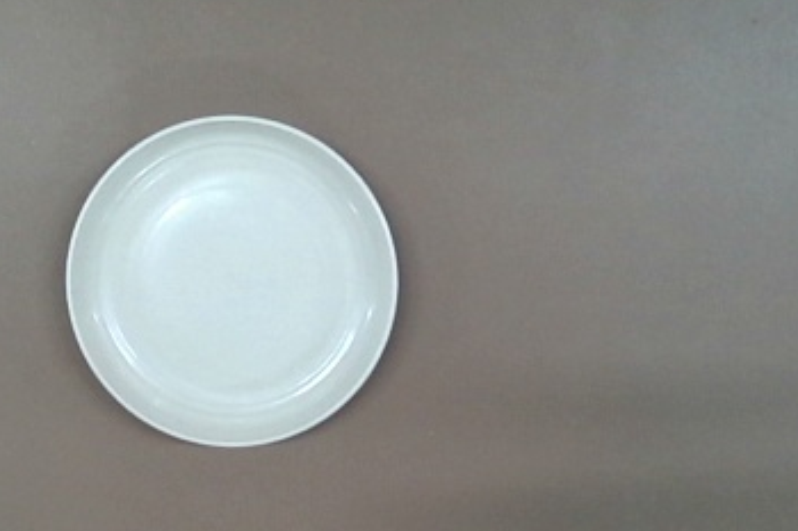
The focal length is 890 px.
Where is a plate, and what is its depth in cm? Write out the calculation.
Pixel: (233, 263)
Opposite edges: (67, 281), (395, 281)
Apparent size = 395 - 67 = 328 px
True size ≈ 19.7 cm
Distance from the camera = focal length · true size / apparent size = 890 · 19.7 / 328 = 53.5 cm
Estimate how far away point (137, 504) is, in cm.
57.8
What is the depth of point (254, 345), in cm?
55.5
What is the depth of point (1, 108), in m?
0.53
